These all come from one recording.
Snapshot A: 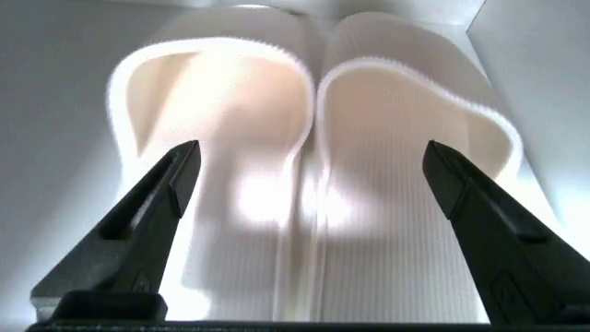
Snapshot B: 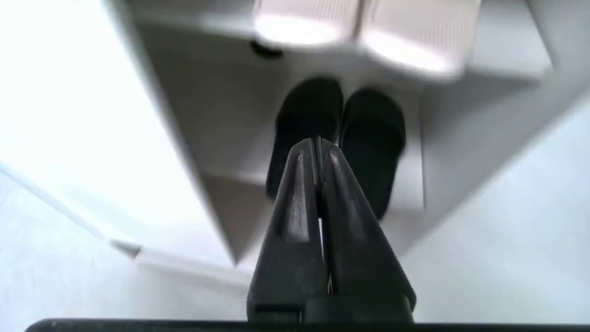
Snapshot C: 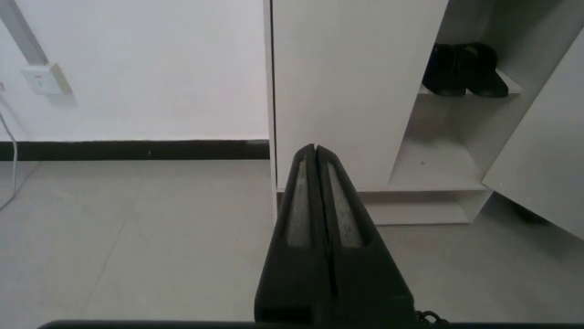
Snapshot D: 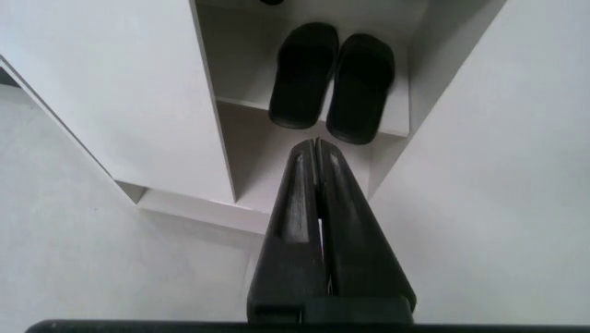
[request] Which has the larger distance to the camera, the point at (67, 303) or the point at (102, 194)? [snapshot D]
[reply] The point at (102, 194)
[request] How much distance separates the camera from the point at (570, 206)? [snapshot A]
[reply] About 171 millimeters
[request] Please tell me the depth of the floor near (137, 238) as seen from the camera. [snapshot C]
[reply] About 675 millimeters
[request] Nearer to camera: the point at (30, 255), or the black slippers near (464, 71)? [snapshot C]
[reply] The black slippers near (464, 71)
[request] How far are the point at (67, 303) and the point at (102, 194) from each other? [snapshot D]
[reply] About 239 millimeters
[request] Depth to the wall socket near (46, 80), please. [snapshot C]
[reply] About 673 millimeters
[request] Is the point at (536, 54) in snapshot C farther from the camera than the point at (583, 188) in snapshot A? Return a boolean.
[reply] True
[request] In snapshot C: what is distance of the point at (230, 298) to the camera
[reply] About 579 millimeters
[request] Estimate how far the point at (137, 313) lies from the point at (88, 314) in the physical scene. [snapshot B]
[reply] About 104 millimeters
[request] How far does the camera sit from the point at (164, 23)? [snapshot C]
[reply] About 622 millimeters
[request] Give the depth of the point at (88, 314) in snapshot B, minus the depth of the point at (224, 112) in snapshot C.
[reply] -163 millimeters
